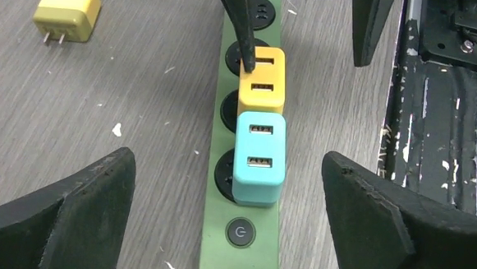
**To grab the yellow plug at 68,9, should the gripper move toward the right or left side of the image?**
left

**Swinging the camera right or left would put the yellow plug at 68,9 closer to the centre of view. Which is it?**
left

**Rotate this image 180 degrees: would the yellow plug at 68,9 then appear higher than the round black button at 240,228?**
no

